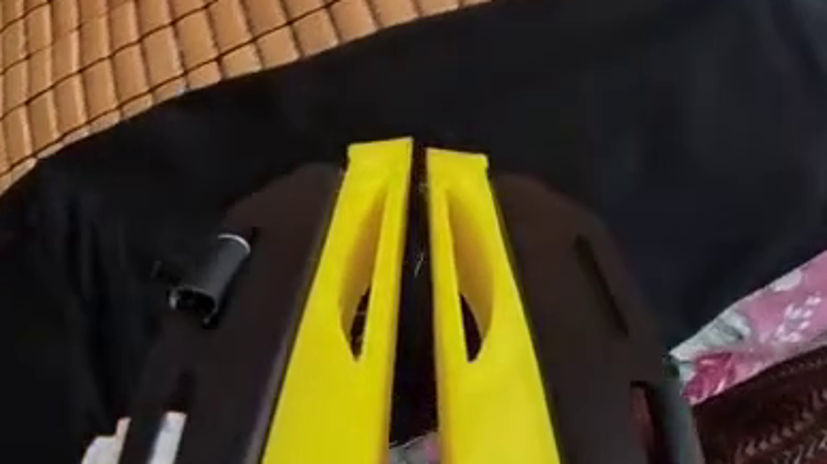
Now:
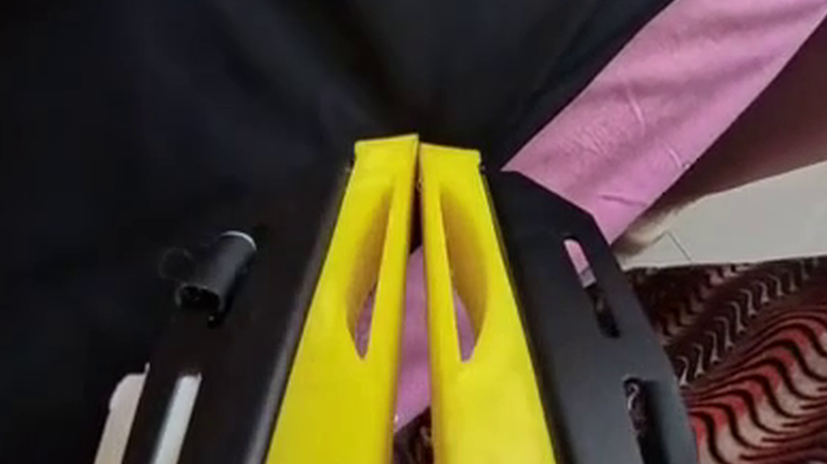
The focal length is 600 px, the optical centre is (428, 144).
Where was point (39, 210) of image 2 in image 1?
[716, 149]
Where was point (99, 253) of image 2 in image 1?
[748, 180]
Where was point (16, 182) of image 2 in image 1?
[702, 131]
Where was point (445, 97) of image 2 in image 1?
out of view
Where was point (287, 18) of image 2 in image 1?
out of view
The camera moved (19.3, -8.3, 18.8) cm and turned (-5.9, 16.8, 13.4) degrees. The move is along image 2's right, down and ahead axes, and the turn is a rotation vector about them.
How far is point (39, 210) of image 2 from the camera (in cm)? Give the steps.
Match in image 1: (716, 149)
Lens distortion: too large to triangulate
Estimated depth ≈ 17.9 cm
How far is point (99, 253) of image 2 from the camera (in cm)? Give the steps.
Match in image 1: (748, 180)
Lens distortion: too large to triangulate
Estimated depth ≈ 18.0 cm
